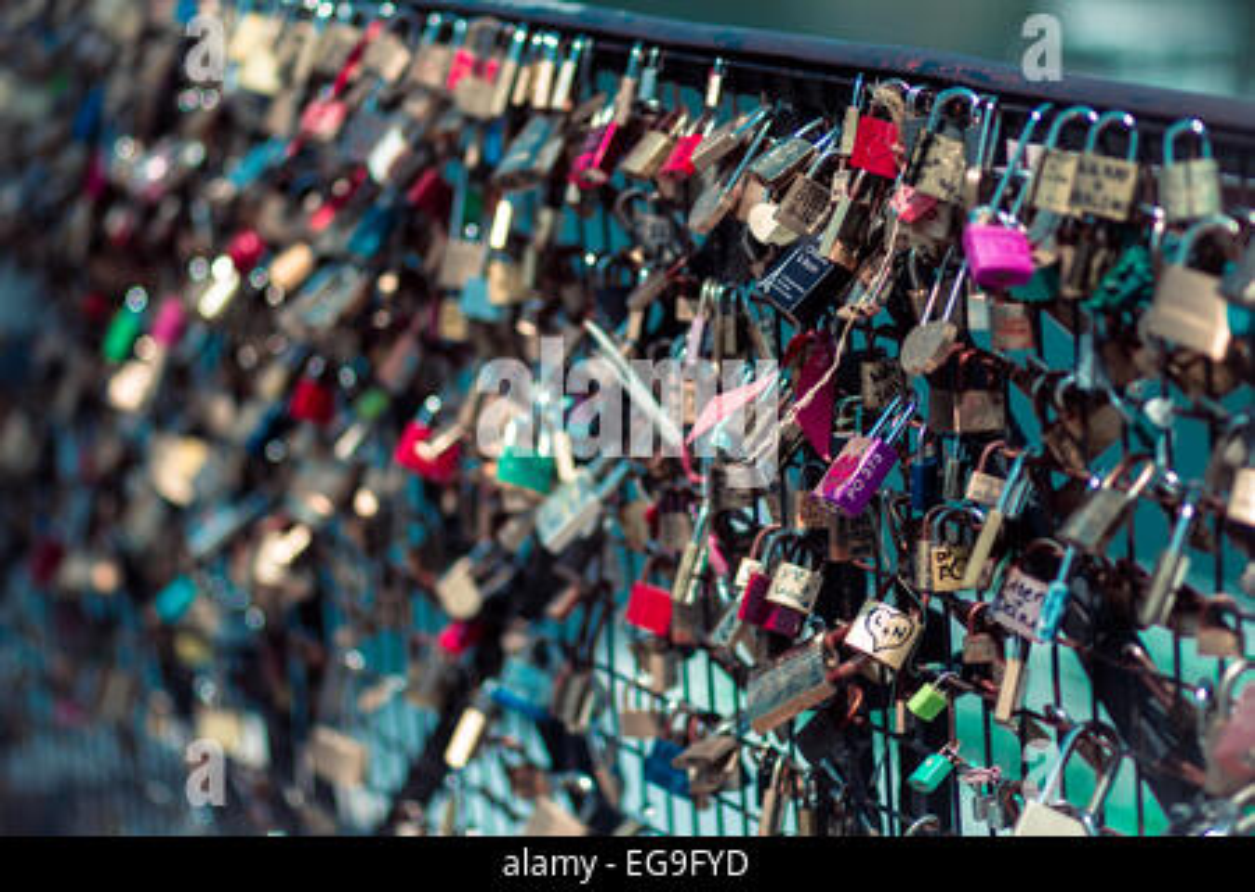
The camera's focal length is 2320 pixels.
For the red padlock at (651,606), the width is 29 millimeters.
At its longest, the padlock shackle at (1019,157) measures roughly 56 millimeters.
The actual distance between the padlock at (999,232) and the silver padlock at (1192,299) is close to 108 millimeters.
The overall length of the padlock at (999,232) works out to 88 millimeters.
